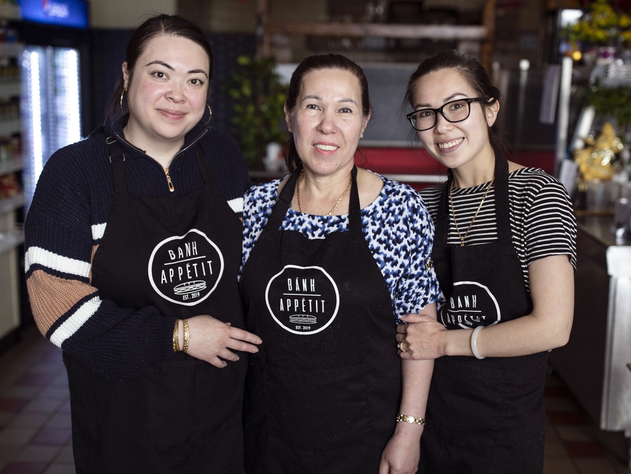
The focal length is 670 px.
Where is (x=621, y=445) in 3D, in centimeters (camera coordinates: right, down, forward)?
(159, 108, 349)

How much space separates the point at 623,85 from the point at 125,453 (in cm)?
388

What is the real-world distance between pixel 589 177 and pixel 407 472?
3046 millimetres

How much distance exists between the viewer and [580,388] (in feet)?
12.2

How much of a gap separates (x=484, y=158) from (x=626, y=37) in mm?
3400

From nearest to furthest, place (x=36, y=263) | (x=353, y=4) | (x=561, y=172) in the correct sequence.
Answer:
(x=36, y=263) → (x=561, y=172) → (x=353, y=4)

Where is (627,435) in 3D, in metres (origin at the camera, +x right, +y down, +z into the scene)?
(1.55, 0.98, 3.33)

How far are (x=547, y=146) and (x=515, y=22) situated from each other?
13.4 feet

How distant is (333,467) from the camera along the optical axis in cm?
181

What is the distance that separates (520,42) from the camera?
31.7 feet

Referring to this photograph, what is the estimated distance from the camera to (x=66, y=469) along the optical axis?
3.23 meters

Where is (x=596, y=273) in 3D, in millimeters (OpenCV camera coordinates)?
(1468, 190, 3510)

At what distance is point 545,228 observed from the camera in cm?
172

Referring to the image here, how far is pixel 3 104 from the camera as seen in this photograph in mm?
4672

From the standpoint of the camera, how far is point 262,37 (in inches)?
240

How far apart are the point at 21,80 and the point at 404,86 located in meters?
3.21

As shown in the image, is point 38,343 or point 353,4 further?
point 353,4

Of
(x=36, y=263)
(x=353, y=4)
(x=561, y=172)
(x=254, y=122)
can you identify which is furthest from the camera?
(x=353, y=4)

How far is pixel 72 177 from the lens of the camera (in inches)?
68.1

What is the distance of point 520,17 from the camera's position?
9.61 m

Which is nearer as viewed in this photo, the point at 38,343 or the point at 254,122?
the point at 38,343

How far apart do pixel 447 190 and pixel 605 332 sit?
6.09 feet

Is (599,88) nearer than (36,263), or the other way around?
(36,263)
